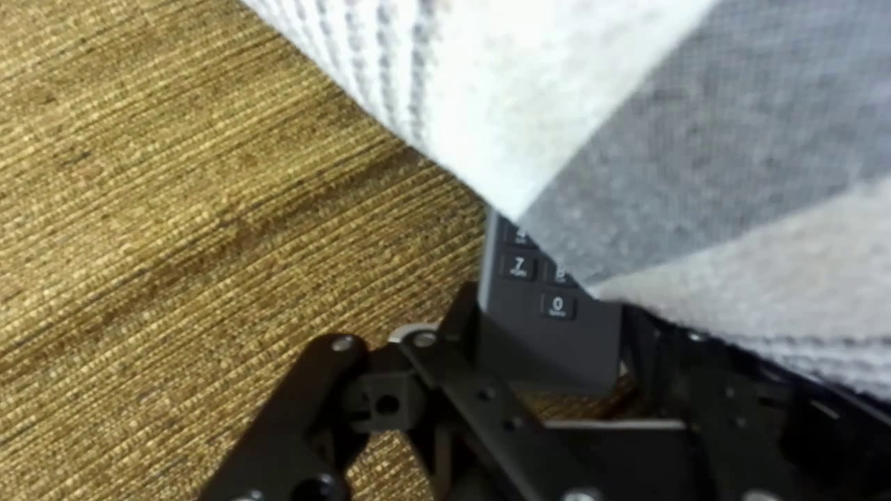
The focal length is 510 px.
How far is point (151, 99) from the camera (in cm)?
15.8
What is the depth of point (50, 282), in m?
0.145
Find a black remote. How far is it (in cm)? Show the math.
Pixel: (540, 351)
Endpoints: (477, 296), (621, 314)
Size in the image = √((621 - 477)² + (314 - 296)²) = 145 px
True size ≈ 4.1 cm
Distance = focal length × true size / size in the image = 510 × 4.1 / 145 = 14.4 cm
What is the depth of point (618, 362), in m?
0.145
